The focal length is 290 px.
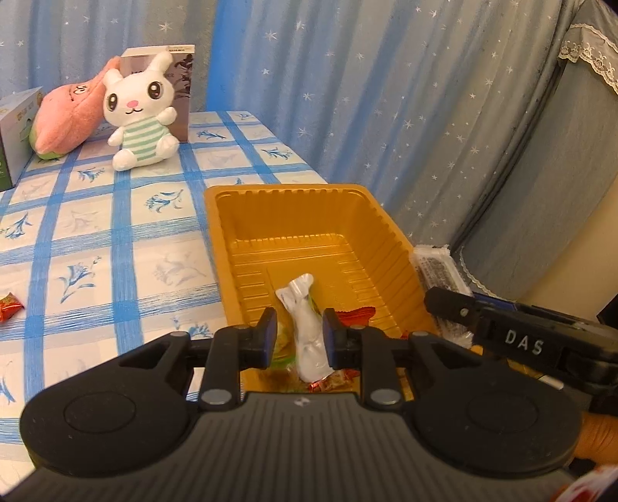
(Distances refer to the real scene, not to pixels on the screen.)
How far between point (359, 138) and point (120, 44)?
0.759 m

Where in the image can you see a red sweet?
[9,306]

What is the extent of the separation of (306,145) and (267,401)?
2.688 feet

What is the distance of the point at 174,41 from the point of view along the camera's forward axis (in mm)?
489

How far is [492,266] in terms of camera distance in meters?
0.985

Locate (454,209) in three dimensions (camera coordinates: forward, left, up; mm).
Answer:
(1102, -648, 148)

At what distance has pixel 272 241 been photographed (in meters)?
0.367

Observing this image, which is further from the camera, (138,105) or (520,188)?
(520,188)

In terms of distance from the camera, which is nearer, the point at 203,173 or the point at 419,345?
the point at 419,345

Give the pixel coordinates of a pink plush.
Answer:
(65, 115)

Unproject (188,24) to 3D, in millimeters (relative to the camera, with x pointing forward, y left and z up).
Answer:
(477, 256, 498)

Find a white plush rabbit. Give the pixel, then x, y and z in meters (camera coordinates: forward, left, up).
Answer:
[141,112], at (0.363, 0.246, 0.204)

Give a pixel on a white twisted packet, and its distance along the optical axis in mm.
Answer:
[309,347], 235 mm

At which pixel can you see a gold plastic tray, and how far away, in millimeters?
(286, 189), 345 millimeters

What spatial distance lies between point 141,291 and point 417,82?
908 mm

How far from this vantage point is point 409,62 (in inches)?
27.46

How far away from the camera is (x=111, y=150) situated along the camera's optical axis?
0.443 meters

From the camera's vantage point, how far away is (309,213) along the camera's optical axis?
374 mm

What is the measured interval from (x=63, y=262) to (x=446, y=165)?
3.870ft

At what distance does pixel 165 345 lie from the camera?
0.085 meters

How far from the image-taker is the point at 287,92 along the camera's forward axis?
68.8 cm

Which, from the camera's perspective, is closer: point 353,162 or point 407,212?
point 353,162
